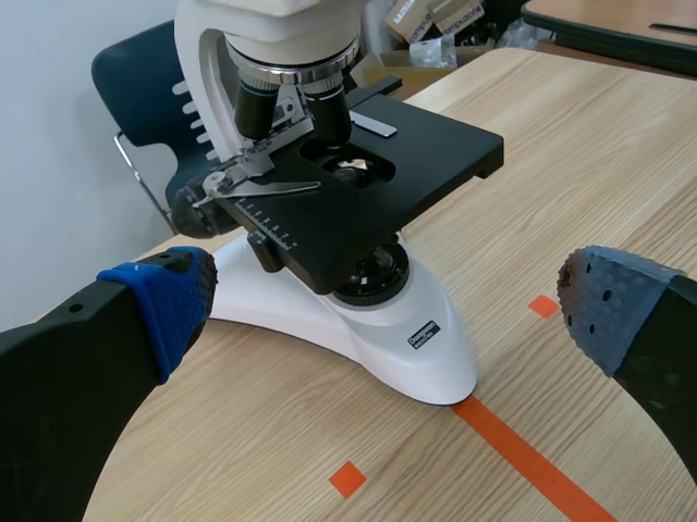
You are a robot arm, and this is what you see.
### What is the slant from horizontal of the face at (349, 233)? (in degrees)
2

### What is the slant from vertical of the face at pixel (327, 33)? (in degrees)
32

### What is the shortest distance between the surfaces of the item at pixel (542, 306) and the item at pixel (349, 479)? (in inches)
8

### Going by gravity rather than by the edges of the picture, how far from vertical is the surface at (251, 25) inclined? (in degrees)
0

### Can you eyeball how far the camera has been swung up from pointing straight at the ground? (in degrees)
45

